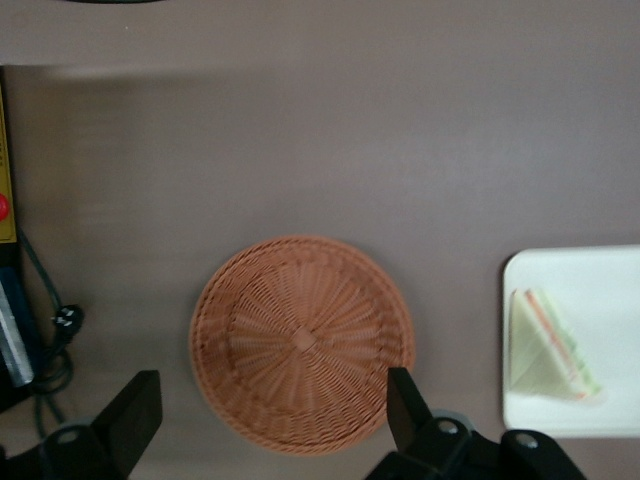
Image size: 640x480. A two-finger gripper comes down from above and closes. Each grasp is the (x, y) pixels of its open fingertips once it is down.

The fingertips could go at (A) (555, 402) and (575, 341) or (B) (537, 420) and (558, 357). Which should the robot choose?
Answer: A

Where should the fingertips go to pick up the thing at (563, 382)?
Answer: [[552, 403], [576, 340]]

